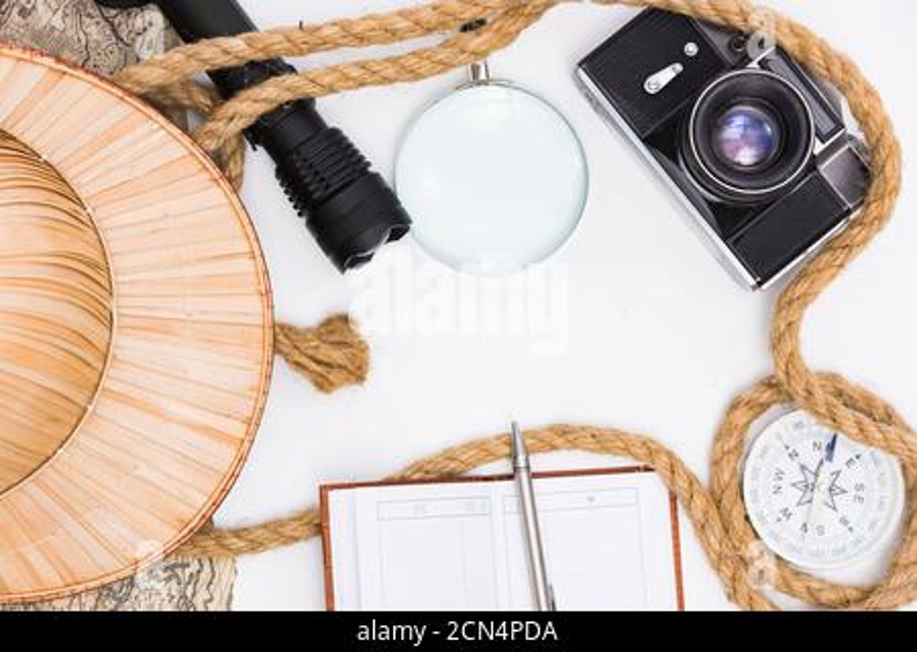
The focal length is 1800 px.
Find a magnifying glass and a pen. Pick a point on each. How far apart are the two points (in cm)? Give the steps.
Magnifying glass: pixel (492, 178), depth ~ 95.8 cm
Pen: pixel (530, 522), depth ~ 93.5 cm
Gap in the image plane ~ 18.2 cm
Depth gap = 95.8 - 93.5 = 2.3 cm
Total distance = sqrt(gap in the image plane**2 + depth gap**2) = sqrt(18.2**2 + 2.3**2) = 18.3 cm
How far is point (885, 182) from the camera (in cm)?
91.2
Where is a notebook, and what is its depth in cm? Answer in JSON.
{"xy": [490, 542], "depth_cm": 95.2}
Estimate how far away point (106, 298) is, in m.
0.76
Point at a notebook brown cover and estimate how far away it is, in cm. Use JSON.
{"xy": [488, 479], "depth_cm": 95.3}
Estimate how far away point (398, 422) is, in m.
0.96
